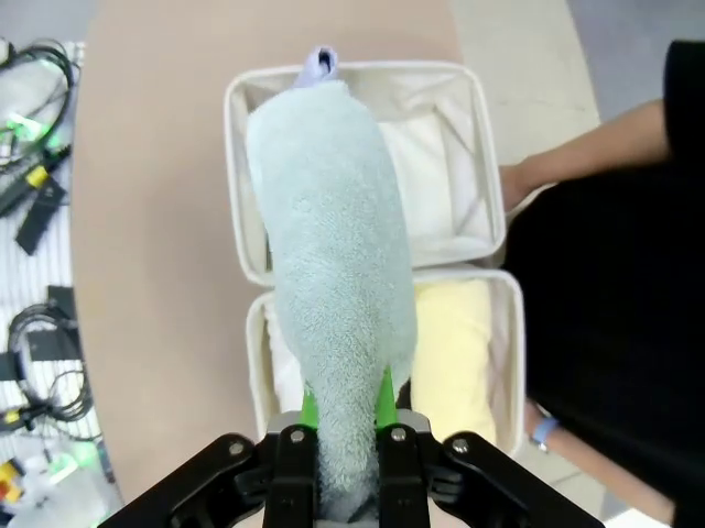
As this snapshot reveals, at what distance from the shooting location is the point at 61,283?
609 millimetres

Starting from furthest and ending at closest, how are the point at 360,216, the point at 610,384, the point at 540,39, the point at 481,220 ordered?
the point at 540,39, the point at 481,220, the point at 610,384, the point at 360,216

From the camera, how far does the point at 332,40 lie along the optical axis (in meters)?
0.507

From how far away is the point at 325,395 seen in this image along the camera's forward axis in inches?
4.51

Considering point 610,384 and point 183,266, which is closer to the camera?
point 610,384

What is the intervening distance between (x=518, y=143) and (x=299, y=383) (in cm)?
140.1

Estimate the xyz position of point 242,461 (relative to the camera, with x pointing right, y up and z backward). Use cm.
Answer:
(-2.8, -4.8, -9.2)

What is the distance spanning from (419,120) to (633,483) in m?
0.541

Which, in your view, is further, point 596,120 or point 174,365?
point 596,120

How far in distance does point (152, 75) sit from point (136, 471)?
593 millimetres

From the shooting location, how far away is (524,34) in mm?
1444

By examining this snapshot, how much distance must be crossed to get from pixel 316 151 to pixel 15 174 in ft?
2.561

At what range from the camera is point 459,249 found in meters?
0.422

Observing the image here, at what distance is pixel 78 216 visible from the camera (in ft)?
1.578

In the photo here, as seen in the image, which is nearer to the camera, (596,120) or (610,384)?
(610,384)

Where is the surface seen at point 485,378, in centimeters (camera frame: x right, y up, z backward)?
(14.2, -11.5, -40.6)

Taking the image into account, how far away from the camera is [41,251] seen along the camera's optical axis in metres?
0.608

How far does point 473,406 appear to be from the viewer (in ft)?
1.313

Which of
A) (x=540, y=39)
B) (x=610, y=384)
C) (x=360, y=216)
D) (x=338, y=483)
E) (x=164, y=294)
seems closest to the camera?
(x=338, y=483)

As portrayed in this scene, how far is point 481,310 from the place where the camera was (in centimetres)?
39.4

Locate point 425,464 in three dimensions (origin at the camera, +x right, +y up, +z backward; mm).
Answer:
(19, -50, -94)

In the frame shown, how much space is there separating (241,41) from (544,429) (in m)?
0.718

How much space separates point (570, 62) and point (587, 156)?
1.483 meters
